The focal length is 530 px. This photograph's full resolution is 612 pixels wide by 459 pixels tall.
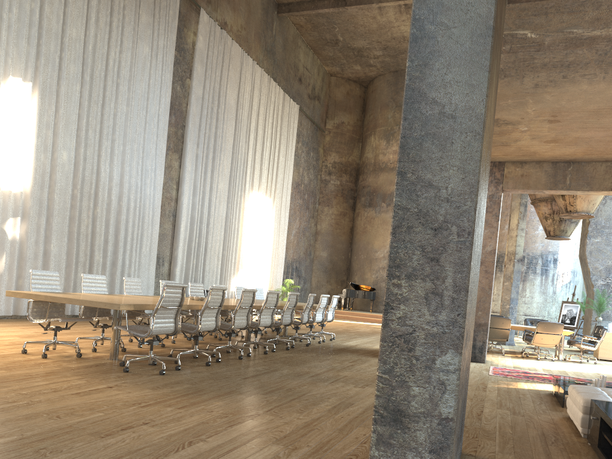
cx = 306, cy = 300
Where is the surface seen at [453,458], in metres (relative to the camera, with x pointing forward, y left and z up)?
(2.91, -0.82, -0.88)

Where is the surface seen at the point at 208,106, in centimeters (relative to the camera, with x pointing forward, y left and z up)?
(1543, 287, 571)

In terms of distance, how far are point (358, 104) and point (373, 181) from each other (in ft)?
14.5

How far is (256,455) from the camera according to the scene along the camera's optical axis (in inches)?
132

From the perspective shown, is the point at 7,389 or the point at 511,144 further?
the point at 511,144

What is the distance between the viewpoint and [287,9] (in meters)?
19.4

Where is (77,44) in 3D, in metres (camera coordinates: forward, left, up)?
(10.78, 4.69, 5.26)

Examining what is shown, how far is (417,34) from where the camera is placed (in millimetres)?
2889

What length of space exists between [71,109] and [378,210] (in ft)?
52.7

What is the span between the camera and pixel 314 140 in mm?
24356

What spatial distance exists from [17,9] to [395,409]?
10453 millimetres

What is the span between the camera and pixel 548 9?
482 cm

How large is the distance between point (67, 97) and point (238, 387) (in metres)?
8.32

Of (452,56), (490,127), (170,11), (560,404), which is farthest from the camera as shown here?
(170,11)

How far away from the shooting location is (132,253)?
42.4 feet

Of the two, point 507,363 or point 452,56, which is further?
point 507,363

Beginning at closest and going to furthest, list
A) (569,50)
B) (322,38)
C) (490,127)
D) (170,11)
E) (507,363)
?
(490,127) → (569,50) → (507,363) → (170,11) → (322,38)

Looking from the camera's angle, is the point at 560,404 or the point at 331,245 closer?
the point at 560,404

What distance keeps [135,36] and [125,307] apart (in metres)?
9.44

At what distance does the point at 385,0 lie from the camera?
18.1 metres

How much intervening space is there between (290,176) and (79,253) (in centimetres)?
1199

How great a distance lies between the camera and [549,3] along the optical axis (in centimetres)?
473

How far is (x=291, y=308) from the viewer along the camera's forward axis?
9.50 m
